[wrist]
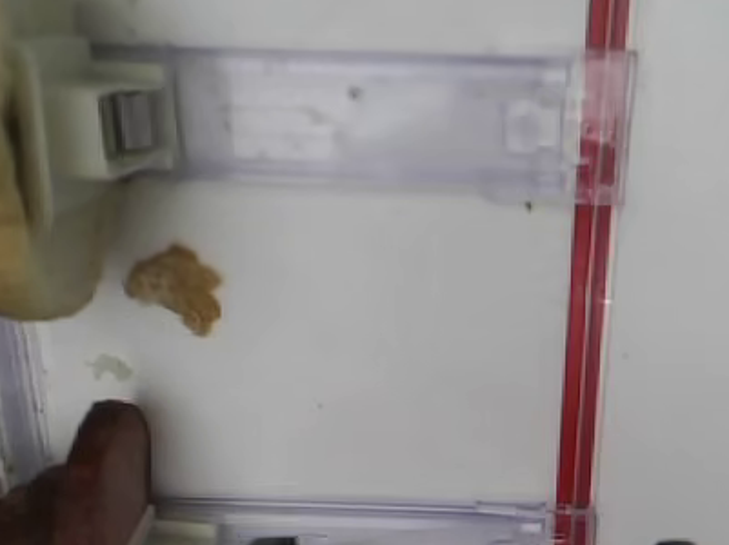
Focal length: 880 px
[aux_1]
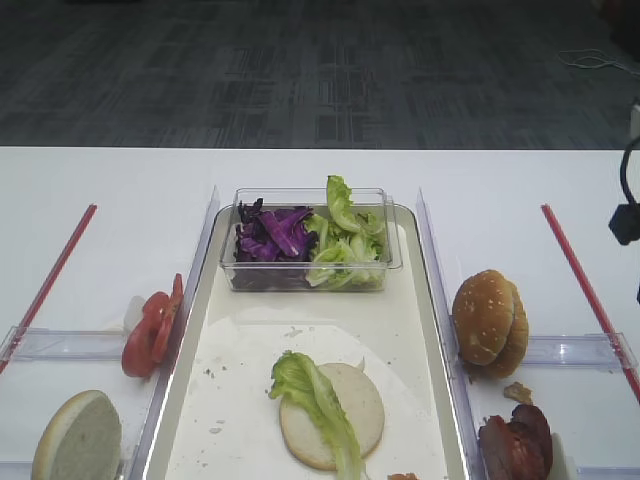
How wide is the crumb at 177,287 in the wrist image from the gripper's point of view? Close to 2.5 centimeters.
